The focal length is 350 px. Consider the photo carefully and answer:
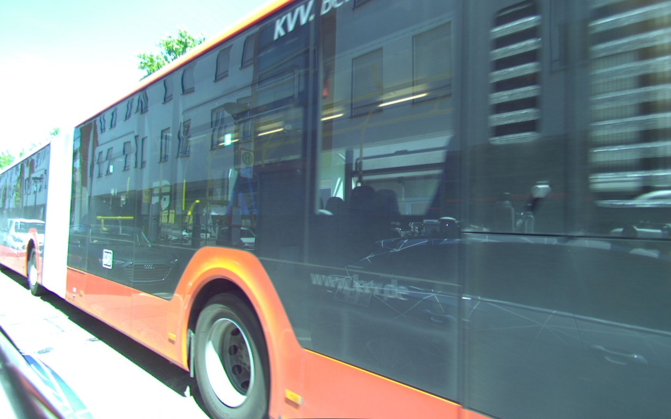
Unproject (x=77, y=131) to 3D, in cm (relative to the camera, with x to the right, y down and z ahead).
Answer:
(-372, -110, 512)

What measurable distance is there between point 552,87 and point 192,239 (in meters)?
5.92

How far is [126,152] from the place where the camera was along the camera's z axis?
3738 mm

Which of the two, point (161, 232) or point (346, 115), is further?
point (161, 232)

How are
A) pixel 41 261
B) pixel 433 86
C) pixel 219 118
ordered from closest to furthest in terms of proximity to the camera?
pixel 433 86, pixel 219 118, pixel 41 261

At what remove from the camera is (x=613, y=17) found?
1.20 meters

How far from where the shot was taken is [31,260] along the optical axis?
22.1 feet

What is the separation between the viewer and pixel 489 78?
4.48ft

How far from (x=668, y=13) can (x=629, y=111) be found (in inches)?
11.4

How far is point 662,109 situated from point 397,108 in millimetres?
908

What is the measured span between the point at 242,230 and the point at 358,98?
202 inches

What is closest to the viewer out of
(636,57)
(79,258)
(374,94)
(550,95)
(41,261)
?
(636,57)

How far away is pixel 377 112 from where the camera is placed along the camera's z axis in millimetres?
1589

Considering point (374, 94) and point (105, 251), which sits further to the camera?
point (105, 251)

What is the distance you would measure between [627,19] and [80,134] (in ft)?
19.4

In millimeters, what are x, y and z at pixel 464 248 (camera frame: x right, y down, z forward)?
(1429, 412, 3708)

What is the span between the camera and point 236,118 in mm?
2391

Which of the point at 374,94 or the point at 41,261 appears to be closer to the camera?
the point at 374,94

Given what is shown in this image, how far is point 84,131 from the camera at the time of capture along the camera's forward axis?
4892mm

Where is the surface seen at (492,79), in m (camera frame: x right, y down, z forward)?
(0.65, -0.50, 1.39)

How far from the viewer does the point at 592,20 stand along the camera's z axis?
1168 mm

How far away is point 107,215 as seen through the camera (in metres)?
4.76

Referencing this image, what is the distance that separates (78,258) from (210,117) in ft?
11.9
